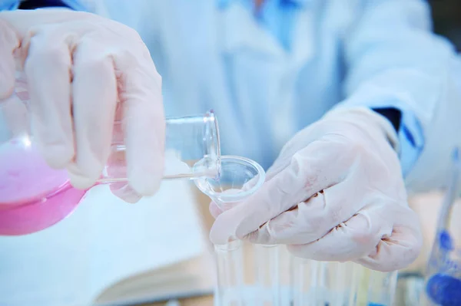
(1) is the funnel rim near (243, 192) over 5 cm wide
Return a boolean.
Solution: false
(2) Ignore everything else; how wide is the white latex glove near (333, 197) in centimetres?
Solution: 11.4 cm
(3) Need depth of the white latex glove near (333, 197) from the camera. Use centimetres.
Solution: 34.6 cm
